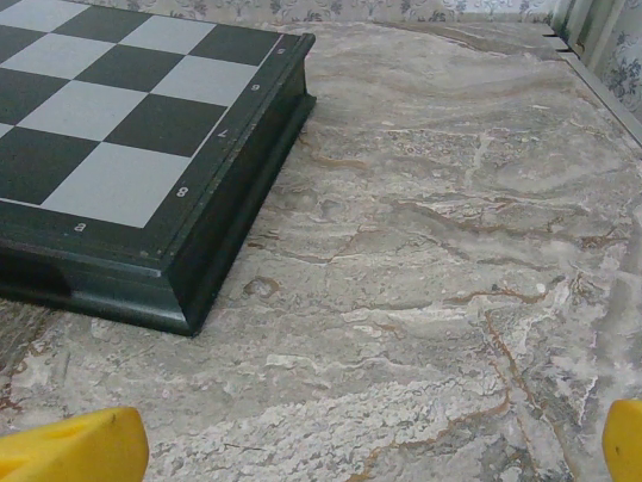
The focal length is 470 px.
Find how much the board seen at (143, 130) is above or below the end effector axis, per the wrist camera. up: 3.4cm
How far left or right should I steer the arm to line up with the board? left: 9.9cm
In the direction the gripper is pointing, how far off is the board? 13.4cm
